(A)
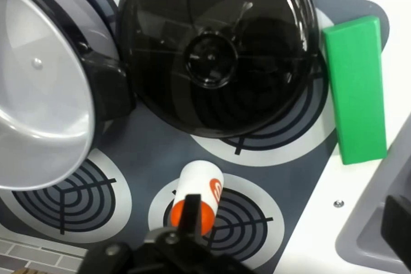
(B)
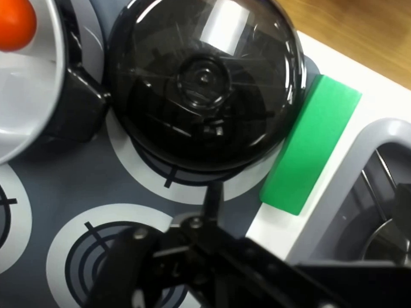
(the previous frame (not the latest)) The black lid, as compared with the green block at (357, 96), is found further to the left in the image.
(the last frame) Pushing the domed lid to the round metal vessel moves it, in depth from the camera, farther
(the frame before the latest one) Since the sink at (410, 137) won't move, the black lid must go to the right in the image to meet it.
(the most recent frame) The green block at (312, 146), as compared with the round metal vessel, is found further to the left in the image.
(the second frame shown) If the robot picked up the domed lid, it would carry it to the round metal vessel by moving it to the right in the frame.
